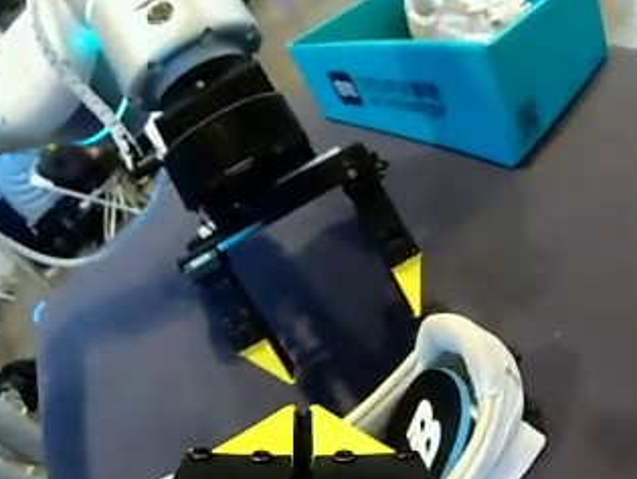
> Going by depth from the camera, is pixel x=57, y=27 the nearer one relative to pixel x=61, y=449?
Yep.
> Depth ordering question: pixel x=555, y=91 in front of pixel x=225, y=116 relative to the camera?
Nope.
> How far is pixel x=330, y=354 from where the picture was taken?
About 35.9cm.
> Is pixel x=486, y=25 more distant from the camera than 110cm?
Nope.
